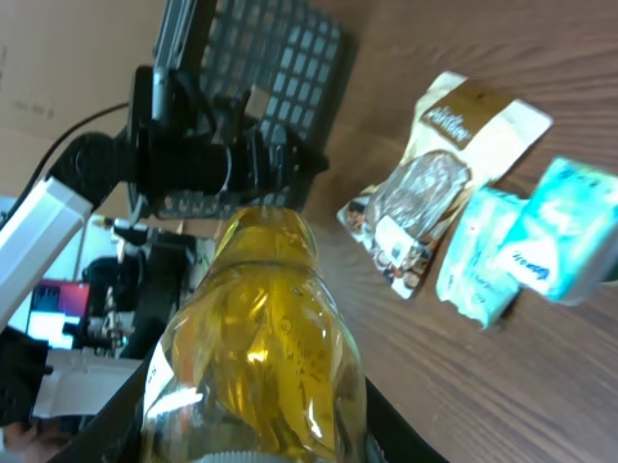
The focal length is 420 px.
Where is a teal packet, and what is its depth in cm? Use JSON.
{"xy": [478, 287], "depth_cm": 36.7}
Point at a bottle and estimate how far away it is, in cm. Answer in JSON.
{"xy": [255, 385], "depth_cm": 7.6}
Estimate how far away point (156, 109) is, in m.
0.42
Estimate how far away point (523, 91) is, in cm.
39.5
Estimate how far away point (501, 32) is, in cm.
43.2
